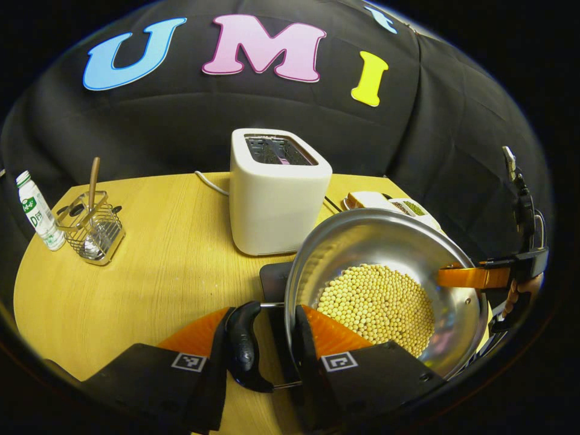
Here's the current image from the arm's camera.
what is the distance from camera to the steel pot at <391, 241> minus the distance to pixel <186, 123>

-0.21 metres

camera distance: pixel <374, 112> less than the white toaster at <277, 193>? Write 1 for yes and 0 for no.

0

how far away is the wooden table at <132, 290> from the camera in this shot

0.20 metres

